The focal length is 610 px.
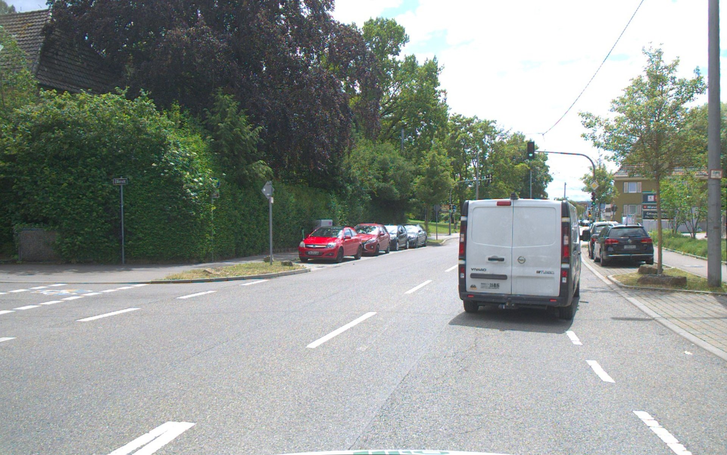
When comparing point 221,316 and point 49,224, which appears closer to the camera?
point 221,316

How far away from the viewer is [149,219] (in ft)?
69.8

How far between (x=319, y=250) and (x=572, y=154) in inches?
854

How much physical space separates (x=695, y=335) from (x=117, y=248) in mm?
18006

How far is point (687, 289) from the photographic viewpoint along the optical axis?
13.8 metres

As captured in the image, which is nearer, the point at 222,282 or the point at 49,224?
the point at 222,282

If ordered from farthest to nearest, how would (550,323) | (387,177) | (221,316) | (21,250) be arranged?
(387,177) > (21,250) > (221,316) > (550,323)

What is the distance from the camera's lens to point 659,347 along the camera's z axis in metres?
7.99

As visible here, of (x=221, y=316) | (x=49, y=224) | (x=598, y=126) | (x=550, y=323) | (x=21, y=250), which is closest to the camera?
(x=550, y=323)

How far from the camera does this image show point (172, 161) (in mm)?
21819

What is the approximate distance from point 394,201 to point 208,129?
2003 centimetres

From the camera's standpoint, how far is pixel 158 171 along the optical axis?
21.5 meters

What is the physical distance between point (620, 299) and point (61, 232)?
1714 cm

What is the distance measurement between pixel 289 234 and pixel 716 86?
67.3ft

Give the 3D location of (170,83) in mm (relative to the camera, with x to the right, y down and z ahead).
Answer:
(-8447, -5684, 26006)

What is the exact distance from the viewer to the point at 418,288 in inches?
556

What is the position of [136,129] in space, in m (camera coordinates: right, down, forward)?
(-8.02, -3.10, 21.07)

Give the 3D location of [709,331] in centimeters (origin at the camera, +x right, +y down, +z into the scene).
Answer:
(496, 151, 894)

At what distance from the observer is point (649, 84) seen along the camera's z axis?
1692 centimetres

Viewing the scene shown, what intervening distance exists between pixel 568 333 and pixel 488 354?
2185 mm

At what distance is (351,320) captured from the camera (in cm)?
968

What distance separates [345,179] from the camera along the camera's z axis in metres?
39.3

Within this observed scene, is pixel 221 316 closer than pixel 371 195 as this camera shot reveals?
Yes
